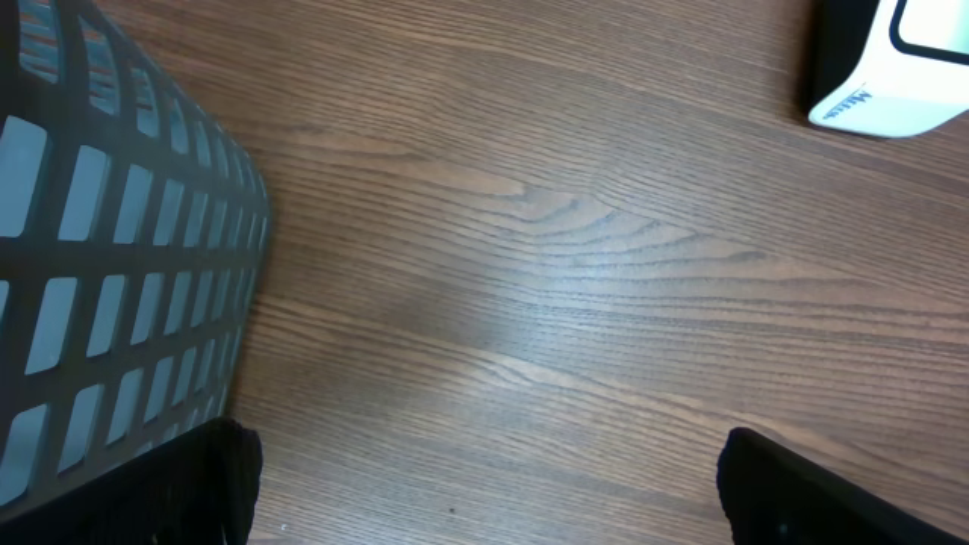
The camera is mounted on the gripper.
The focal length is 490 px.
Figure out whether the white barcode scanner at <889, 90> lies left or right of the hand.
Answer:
right
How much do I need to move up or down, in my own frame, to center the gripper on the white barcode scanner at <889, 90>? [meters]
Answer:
up by 0.041 m
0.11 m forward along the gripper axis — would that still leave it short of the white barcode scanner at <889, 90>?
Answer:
yes
